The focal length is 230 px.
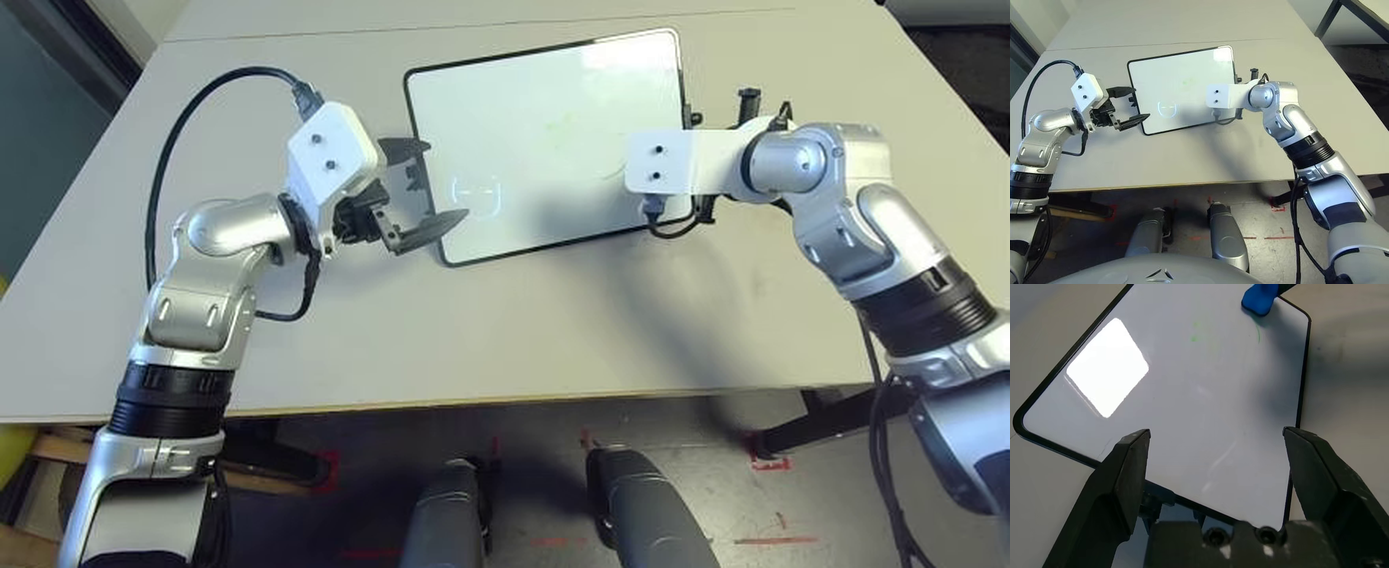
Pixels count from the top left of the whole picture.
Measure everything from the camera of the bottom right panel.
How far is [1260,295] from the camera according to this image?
269 mm

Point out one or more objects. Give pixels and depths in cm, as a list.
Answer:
- eraser (1258, 296): 26.9 cm
